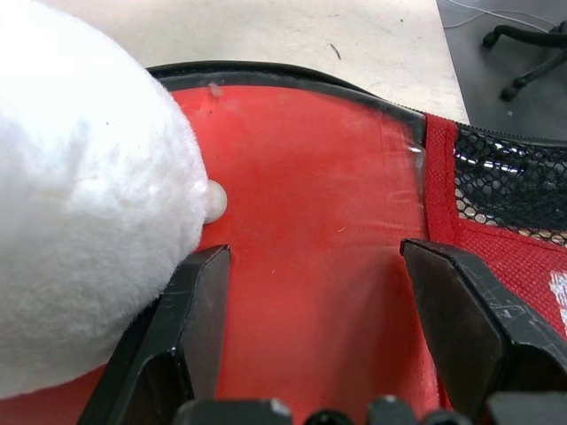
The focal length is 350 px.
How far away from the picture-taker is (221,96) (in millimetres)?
137

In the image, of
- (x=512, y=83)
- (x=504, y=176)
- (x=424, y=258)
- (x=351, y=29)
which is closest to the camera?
(x=424, y=258)

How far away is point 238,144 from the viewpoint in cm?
12.8

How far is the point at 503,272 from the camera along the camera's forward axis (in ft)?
0.358

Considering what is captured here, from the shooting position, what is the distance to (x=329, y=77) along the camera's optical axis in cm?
14.1

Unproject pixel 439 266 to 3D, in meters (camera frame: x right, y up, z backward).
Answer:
(0.036, -0.012, -0.080)

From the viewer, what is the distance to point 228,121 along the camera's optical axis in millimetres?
133

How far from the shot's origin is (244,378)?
9.2 centimetres

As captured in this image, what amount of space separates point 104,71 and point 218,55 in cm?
10.5

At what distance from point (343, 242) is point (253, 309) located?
35 mm

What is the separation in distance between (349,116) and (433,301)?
0.079 m

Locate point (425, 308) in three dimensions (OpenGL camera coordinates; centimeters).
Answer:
(3.5, -2.4, -8.7)

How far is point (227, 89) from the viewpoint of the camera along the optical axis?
139 millimetres

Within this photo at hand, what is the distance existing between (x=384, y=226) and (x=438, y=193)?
0.95 inches

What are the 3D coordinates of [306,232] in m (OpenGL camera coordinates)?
(0.007, -0.006, -0.113)

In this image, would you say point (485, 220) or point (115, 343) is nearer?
point (115, 343)

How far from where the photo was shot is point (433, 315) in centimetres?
8.2

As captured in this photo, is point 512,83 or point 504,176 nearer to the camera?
point 504,176

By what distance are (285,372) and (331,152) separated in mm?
76

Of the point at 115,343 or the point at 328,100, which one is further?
the point at 328,100

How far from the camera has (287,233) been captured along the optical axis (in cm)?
11.2

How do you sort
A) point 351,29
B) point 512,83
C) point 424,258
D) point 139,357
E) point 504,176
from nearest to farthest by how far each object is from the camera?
point 139,357 → point 424,258 → point 504,176 → point 351,29 → point 512,83

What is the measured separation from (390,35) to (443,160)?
0.095 metres
